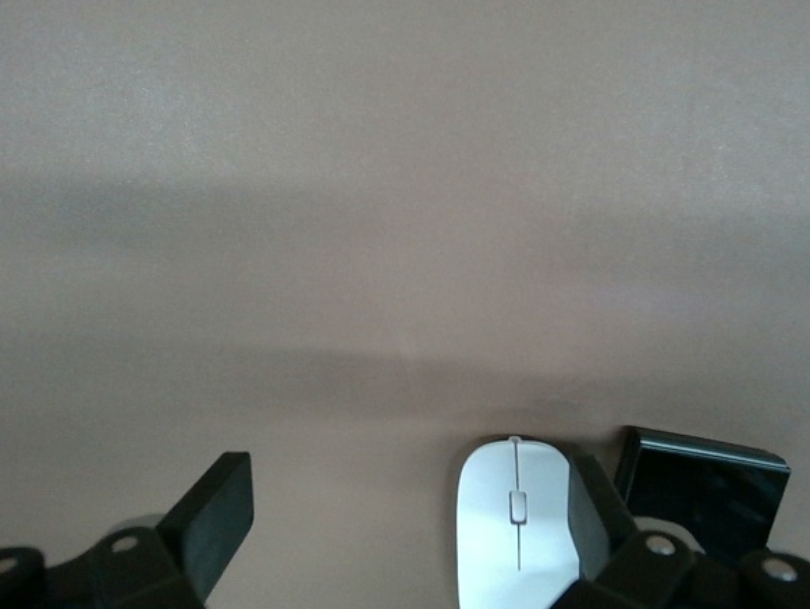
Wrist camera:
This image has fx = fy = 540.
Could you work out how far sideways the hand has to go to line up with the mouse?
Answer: 4.4 cm right
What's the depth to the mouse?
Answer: 24.5 cm
